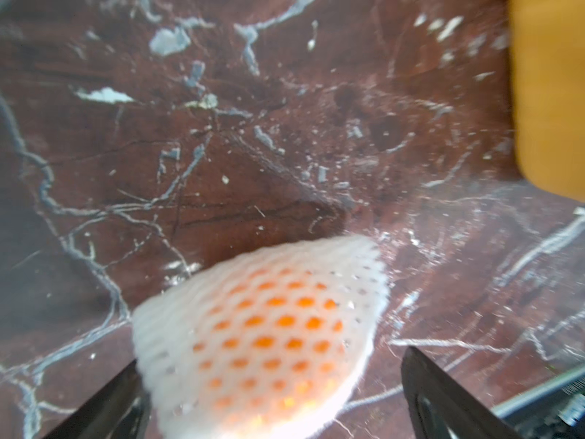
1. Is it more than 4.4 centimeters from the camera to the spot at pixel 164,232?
Yes.
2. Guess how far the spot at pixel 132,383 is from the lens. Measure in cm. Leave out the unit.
7.5
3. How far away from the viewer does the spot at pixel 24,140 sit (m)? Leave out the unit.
0.077
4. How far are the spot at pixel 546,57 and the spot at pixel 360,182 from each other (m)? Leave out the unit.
0.089
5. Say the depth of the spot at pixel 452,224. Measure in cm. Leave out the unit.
15.5
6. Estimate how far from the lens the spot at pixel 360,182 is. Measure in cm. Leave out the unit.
12.4
